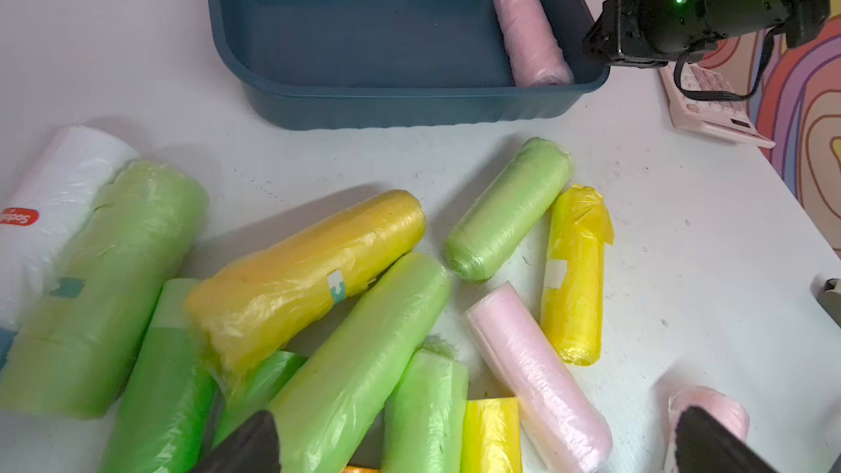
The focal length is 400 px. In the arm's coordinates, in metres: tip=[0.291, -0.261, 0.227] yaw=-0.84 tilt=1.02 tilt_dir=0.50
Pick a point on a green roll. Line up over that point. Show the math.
Green roll: at (516, 199)
Going straight down, the gripper lands at: (363, 445)
Error right in the picture ≈ 0.099 m
Error up in the picture ≈ 0.169 m
Picture right, in the arm's axes = (cos(yaw), sin(yaw)) = (cos(-0.84), sin(-0.84)) = (0.667, -0.745)
Picture up, in the arm's axes = (-sin(yaw), cos(yaw)) = (0.745, 0.667)
Move = error right × picture right + error up × picture up = 0.099 × (0.667, -0.745) + 0.169 × (0.745, 0.667) = (0.192, 0.039) m
Target = tip + move = (0.291, -0.261) + (0.192, 0.039) = (0.483, -0.222) m
Distance to move = √(0.192² + 0.039²) = 0.196 m
Lined up before moving (within 0.02 m)? 0.196 ≥ 0.02, so no
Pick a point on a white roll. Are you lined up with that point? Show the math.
White roll: at (60, 211)
Going straight down, the gripper lands at: (363, 445)
Error right in the picture ≈ -0.192 m
Error up in the picture ≈ 0.111 m
Picture right, in the arm's axes = (cos(yaw), sin(yaw)) = (cos(-0.84), sin(-0.84)) = (0.667, -0.745)
Picture up, in the arm's axes = (-sin(yaw), cos(yaw)) = (0.745, 0.667)
Move = error right × picture right + error up × picture up = -0.192 × (0.667, -0.745) + 0.111 × (0.745, 0.667) = (-0.045, 0.217) m
Target = tip + move = (0.291, -0.261) + (-0.045, 0.217) = (0.246, -0.044) m
Distance to move = √((-0.045)² + 0.217²) = 0.222 m
Lined up (within 0.02 m)? 0.222 ≥ 0.02, so no
